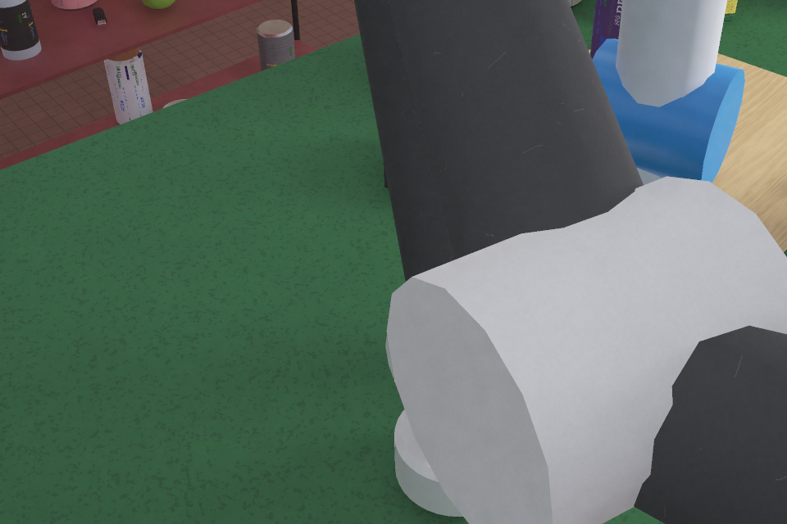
Please determine whether the spot at <310, 498> is closer to the camera than the spot at <578, 220>.
Answer:
no
Can you tell how far the spot at <743, 340> is from the camera? Answer in a sentence.
Answer:
The camera's distance to the spot at <743, 340> comes out to 18cm.
What's the camera's distance to the spot at <500, 326>? Answer in a sentence.
Answer:
The spot at <500, 326> lies at roughly 17cm from the camera.
Check whether the distance from the camera to the spot at <501, 211> exceeds 13cm.
Answer:
yes
Give me the range from the camera to the spot at <720, 247>. Answer in a sentence.
Answer:
The camera's distance to the spot at <720, 247> comes out to 19cm.
